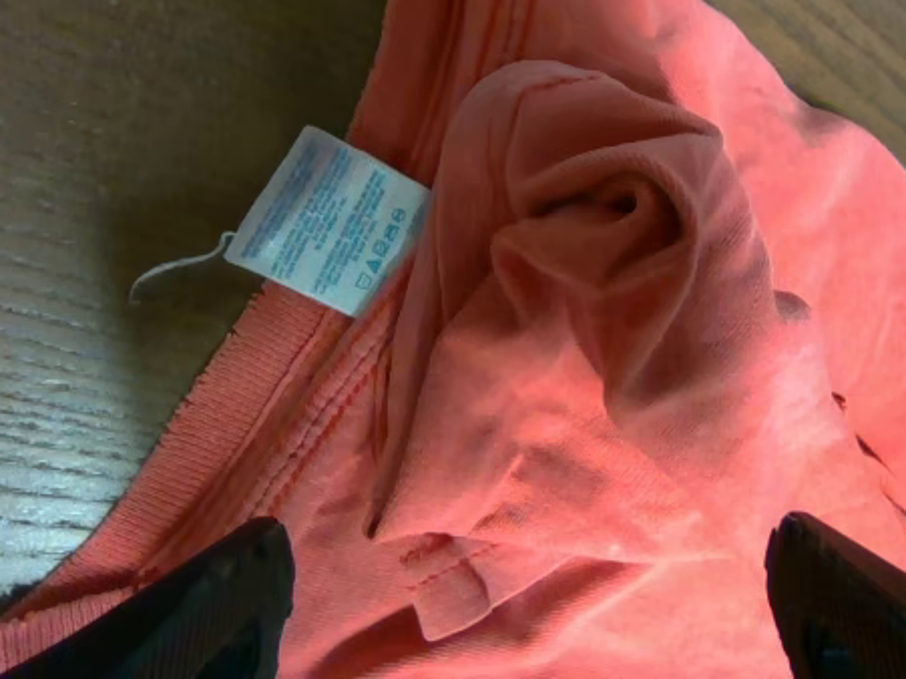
[request] Does the extended centerline of the gripper come within 4 cm of the white label @ (328, 234)?
[reply] No
[request] Does the fabric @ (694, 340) appear on the left or right relative to the tool tip?
[reply] Right
[request] To line the tool tip up with the fabric, do you move up or down in the image?
[reply] Up
[request] Project the fingertip-to-white label @ (328, 234) vector onto the approach axis: how long is it, in centimeters?
[reply] Approx. 5.8 cm
[request] What's the along-axis gap between the gripper tips and the fabric, in centimeters?
[reply] Approx. 4.3 cm
